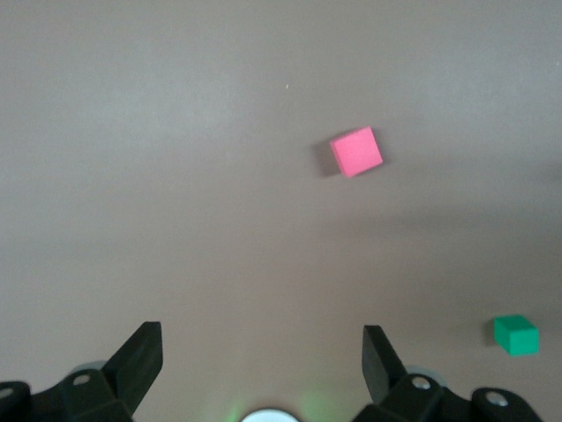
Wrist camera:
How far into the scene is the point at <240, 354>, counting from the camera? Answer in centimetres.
About 68.3 centimetres.

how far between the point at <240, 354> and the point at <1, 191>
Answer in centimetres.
It comes to 54.1 centimetres.

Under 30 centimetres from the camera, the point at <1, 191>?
no

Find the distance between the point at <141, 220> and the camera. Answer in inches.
Around 24.7 inches.

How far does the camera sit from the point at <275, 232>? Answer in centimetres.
It's about 62.3 centimetres away.

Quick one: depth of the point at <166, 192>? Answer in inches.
Roughly 24.1 inches from the viewpoint.

